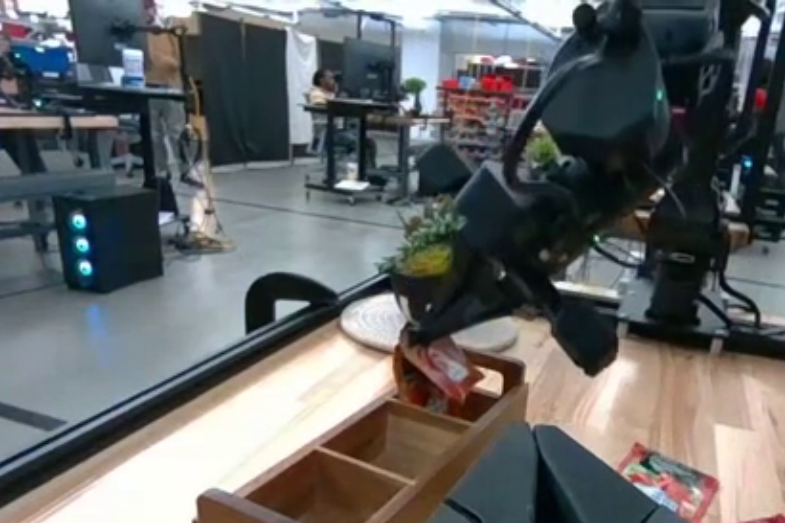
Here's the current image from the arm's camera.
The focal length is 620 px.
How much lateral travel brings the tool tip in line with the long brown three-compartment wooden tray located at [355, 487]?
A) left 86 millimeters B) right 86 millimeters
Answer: A)
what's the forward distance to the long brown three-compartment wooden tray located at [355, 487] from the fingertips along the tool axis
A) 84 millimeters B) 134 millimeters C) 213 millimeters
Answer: C)
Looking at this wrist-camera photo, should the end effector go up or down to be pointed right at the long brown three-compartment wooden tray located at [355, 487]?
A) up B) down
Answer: B)
